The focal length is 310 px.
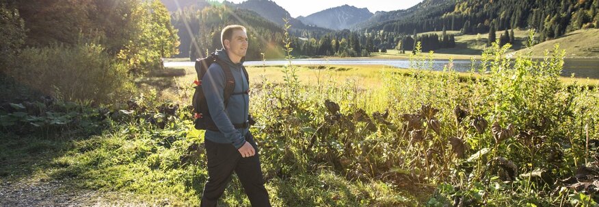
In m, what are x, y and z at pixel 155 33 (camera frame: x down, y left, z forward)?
(-8.66, 17.77, 38.41)

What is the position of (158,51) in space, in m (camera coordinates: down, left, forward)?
(-6.43, 17.35, 38.22)

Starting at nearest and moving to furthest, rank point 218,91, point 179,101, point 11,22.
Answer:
point 218,91
point 179,101
point 11,22

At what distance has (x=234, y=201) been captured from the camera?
169 inches

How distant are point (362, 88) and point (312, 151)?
16.1ft

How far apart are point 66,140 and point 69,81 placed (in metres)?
4.95

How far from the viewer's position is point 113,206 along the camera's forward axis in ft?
13.9

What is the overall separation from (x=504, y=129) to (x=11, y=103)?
986 cm

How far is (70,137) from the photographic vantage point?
23.4ft

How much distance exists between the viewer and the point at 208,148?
3143 millimetres

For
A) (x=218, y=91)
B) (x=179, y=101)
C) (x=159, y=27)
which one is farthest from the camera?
(x=159, y=27)

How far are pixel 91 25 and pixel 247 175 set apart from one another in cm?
1987

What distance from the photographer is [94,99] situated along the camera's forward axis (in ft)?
36.5

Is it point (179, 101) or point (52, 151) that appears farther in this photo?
point (179, 101)

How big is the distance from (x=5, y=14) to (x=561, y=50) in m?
17.7

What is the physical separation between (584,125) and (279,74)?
31.7m

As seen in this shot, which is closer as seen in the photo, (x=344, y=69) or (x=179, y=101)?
(x=179, y=101)

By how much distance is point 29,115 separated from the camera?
7594 mm

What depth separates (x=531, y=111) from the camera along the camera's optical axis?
402cm

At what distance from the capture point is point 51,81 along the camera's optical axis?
10820 millimetres

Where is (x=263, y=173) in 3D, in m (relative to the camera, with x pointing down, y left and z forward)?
(1.12, 0.58, 5.02)

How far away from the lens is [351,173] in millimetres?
4727

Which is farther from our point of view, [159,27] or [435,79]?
[159,27]
